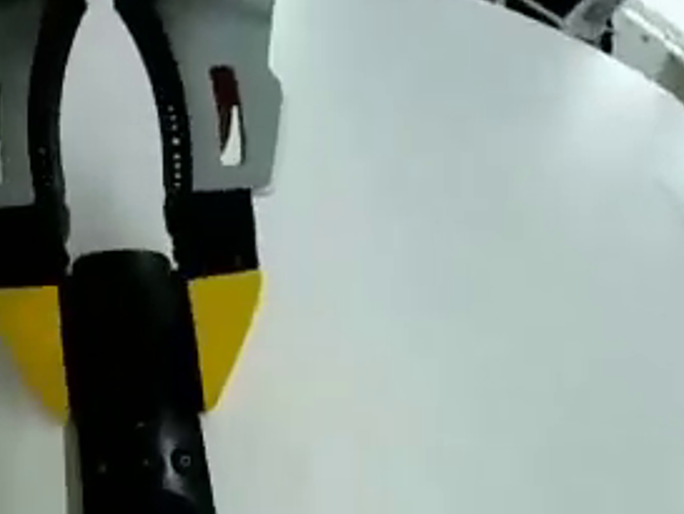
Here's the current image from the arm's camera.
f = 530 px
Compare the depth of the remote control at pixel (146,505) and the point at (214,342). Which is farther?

My answer is the point at (214,342).

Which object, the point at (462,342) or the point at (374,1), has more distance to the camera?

the point at (374,1)

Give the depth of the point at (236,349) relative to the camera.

It's roughly 0.152 m from the lens.

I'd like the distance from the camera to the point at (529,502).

The point at (529,502) sits about 0.179 m away.

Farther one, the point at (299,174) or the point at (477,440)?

I think the point at (299,174).

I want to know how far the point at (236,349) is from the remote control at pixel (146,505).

Estimated: 0.053 m.

